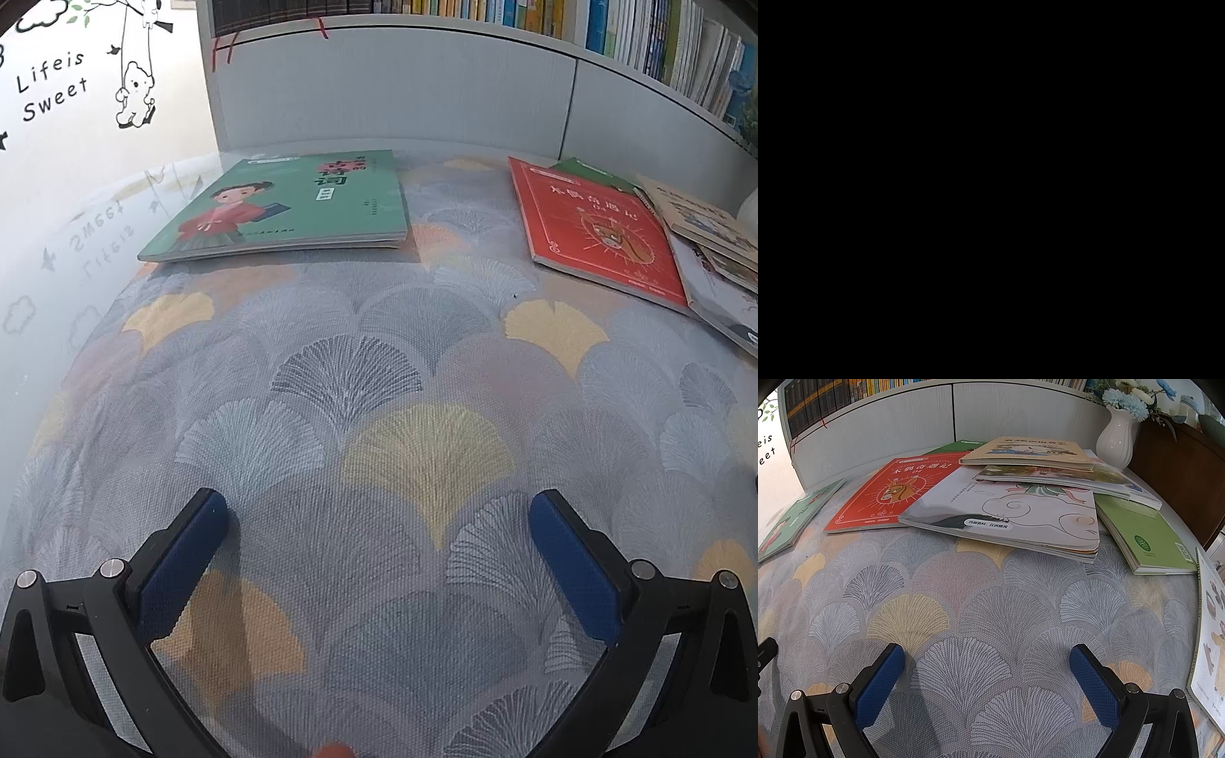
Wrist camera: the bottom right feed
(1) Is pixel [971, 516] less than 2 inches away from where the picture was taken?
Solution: no
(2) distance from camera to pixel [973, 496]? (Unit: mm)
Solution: around 162 millimetres
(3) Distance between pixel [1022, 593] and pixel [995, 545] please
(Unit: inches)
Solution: around 1.7 inches
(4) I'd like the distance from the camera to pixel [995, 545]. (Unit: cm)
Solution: around 14.4 centimetres
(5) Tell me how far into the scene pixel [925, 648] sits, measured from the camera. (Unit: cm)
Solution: around 9.3 centimetres
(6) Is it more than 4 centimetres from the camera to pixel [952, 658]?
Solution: yes
